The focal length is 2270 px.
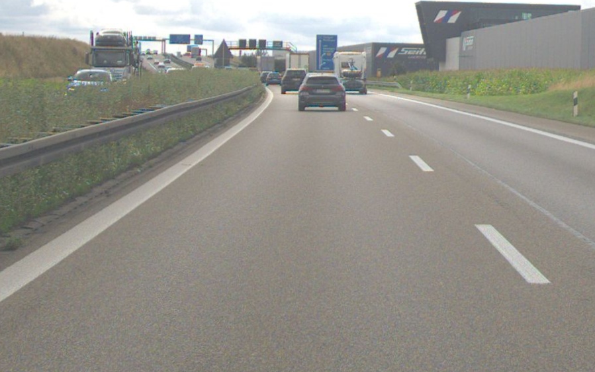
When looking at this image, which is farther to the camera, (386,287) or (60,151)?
(60,151)

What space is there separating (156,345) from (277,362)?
101cm

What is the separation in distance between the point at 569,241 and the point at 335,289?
4700mm

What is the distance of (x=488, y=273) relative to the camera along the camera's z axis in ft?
55.4

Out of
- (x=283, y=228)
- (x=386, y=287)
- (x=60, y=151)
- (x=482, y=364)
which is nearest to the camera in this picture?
(x=482, y=364)

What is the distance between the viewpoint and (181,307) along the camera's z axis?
47.6 ft

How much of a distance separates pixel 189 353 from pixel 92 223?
1034cm

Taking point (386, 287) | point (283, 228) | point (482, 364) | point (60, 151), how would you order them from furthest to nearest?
1. point (60, 151)
2. point (283, 228)
3. point (386, 287)
4. point (482, 364)

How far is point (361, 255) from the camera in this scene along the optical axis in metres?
18.5

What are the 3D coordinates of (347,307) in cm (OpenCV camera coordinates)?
(32, 77, 1449)

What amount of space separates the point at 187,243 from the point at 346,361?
769 centimetres

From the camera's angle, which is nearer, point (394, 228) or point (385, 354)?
point (385, 354)

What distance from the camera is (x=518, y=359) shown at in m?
12.0

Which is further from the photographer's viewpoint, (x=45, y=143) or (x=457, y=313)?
(x=45, y=143)

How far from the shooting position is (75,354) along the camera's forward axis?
12138 mm

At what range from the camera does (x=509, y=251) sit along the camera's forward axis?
18.9 m

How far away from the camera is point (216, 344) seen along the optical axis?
1260 cm

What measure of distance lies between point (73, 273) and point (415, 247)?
11.6 feet

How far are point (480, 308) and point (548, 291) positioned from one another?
1.17m

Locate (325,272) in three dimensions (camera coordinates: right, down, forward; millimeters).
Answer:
(214, 645, 17063)

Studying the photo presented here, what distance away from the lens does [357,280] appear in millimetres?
16409

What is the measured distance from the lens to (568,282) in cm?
1619

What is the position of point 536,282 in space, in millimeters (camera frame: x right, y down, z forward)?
(1715, 690, 16268)
